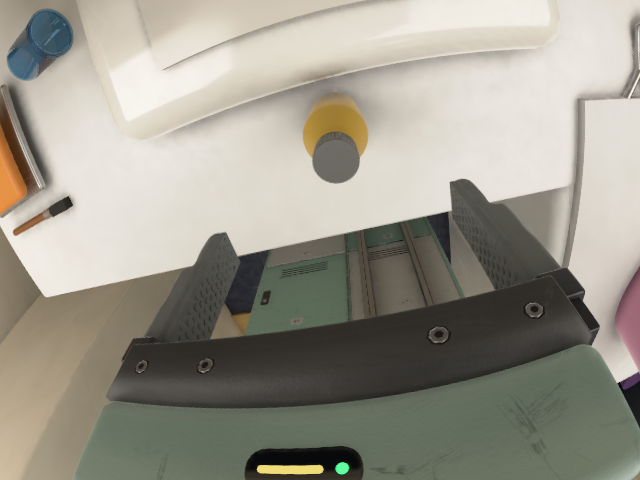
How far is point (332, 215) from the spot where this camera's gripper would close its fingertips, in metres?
0.345

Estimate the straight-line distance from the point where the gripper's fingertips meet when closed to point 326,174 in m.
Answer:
0.089

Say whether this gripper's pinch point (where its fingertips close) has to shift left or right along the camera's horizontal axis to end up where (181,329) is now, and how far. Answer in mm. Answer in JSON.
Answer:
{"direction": "left", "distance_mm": 58}

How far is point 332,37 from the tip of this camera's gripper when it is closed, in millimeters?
242

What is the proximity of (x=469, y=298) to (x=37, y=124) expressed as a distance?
0.708 metres

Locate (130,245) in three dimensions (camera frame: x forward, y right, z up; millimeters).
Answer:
(544, -368, -11)

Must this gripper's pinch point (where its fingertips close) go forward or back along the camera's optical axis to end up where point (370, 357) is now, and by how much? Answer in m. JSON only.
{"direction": "back", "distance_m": 0.096}

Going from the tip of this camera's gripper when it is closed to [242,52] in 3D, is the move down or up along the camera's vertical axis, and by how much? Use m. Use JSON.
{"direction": "up", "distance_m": 0.193}

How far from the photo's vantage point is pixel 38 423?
533 mm

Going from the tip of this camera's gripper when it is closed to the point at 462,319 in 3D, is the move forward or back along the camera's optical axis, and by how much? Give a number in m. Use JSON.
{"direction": "back", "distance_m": 0.095}

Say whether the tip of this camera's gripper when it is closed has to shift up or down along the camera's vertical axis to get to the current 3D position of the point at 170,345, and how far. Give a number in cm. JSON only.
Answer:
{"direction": "down", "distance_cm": 3.5}

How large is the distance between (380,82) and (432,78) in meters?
0.073

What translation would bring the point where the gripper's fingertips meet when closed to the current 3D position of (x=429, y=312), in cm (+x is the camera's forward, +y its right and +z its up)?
(-9.1, 1.4, -2.3)

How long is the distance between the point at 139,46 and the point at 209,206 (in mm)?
275

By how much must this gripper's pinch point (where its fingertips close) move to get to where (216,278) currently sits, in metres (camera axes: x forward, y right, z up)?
(-0.015, -0.055, -0.025)

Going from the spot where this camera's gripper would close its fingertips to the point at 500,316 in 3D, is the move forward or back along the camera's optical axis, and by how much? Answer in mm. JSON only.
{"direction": "back", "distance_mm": 98}

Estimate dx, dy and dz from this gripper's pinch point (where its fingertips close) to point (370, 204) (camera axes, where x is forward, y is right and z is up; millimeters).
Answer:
(331, 69, 47)

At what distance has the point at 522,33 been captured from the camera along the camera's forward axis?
264 millimetres

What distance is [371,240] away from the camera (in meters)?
0.979

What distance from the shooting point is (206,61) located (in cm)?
29.9
